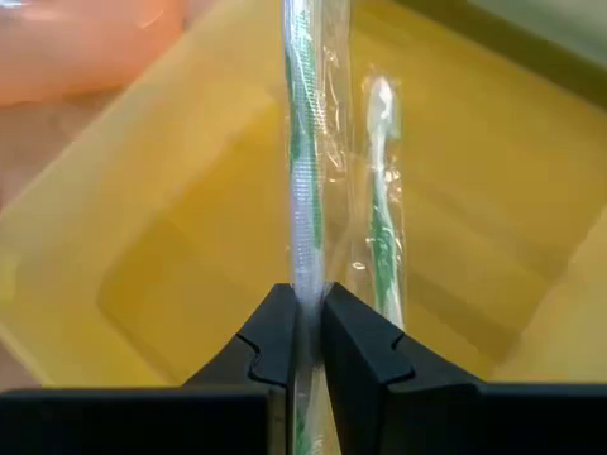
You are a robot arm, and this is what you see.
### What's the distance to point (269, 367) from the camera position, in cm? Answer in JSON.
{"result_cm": 6.2}

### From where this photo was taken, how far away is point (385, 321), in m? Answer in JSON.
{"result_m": 0.080}

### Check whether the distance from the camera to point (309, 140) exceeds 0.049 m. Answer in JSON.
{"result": true}

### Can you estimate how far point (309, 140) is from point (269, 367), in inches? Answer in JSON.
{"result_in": 2.1}

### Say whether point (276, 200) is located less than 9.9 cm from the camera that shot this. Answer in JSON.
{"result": false}

